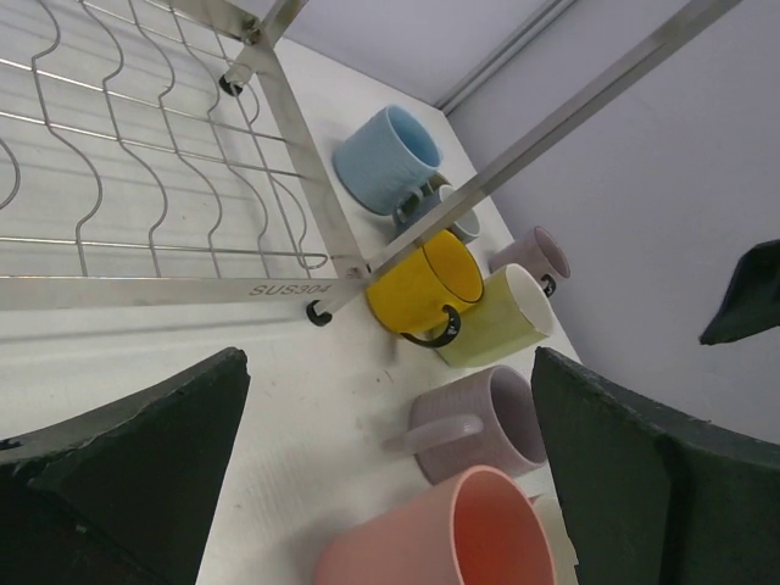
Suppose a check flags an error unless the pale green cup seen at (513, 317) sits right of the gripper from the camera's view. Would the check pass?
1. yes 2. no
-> 1
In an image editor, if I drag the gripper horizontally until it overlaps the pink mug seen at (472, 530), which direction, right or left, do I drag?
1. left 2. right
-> 2
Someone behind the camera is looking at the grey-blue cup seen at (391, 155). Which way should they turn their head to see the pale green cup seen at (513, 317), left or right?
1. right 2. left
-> 1
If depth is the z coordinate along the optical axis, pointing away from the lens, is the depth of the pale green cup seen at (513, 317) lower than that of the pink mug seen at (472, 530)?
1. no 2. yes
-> 1
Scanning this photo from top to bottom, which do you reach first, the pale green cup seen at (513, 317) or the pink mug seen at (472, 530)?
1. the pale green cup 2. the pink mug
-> 1
